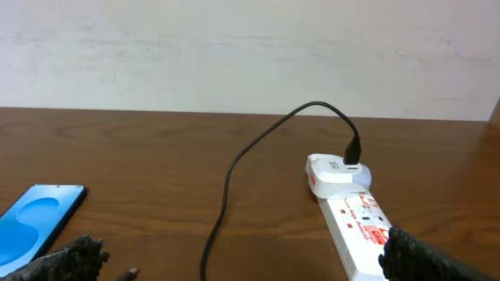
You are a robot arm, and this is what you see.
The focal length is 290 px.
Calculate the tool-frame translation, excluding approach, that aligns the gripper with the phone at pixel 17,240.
23.0 cm to the left and 13.3 cm down

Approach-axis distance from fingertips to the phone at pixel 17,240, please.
16.1 cm

